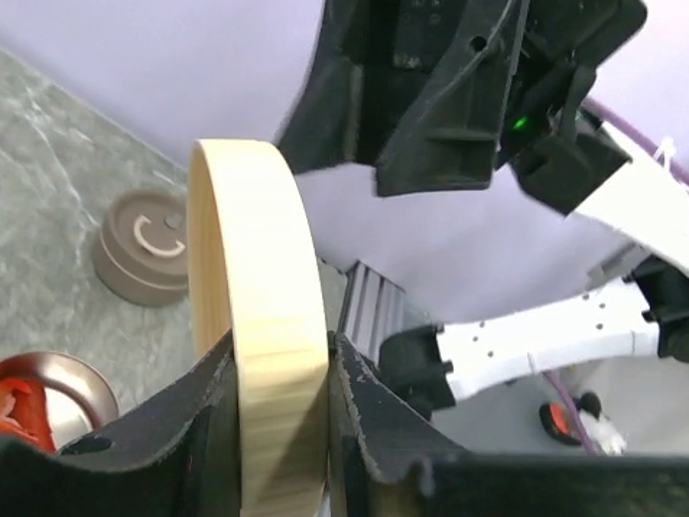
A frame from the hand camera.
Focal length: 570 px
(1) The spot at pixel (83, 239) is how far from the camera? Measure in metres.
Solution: 0.59 metres
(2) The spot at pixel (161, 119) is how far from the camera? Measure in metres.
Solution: 0.79 metres
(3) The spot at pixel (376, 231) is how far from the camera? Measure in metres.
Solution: 0.85 metres
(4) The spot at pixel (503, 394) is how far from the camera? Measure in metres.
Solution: 0.89 metres
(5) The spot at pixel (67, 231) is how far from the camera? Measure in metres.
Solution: 0.58 metres
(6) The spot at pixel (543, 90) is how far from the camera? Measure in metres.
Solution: 0.34 metres
